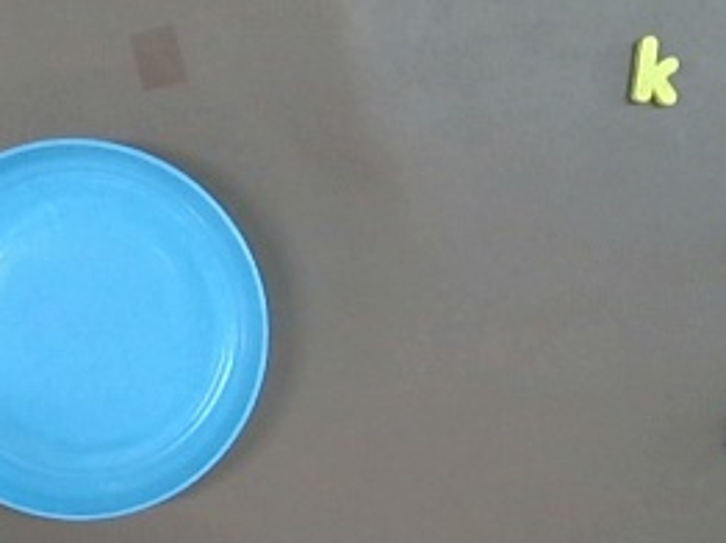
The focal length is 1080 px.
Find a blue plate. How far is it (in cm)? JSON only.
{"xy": [76, 319], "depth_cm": 57.0}
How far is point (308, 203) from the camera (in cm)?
56.9
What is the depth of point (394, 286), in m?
0.574
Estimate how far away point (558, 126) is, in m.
0.564
